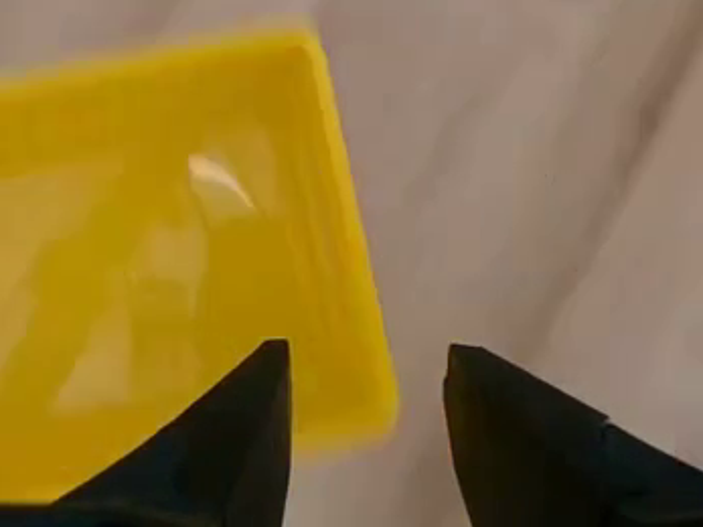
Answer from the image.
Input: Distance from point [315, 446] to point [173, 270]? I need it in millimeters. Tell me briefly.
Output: Point [173, 270] and point [315, 446] are 89 mm apart.
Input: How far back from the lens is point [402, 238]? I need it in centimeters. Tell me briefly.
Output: The camera is separated from point [402, 238] by 24.9 cm.
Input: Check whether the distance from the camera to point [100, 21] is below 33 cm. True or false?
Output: True
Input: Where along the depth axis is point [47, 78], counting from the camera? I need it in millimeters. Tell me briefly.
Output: The camera is separated from point [47, 78] by 164 mm.
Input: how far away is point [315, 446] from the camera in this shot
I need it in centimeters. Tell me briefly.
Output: Along the camera's viewing axis, point [315, 446] is 18.0 cm out.
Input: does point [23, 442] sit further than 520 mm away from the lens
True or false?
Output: False
